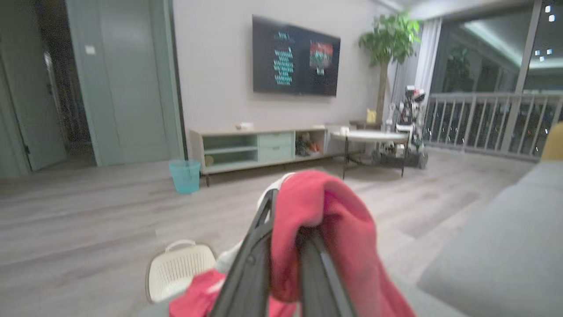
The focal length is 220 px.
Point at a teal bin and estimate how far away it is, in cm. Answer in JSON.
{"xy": [184, 168], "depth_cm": 183.1}
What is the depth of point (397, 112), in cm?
272.2
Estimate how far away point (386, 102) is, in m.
3.494
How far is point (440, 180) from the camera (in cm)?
228.5
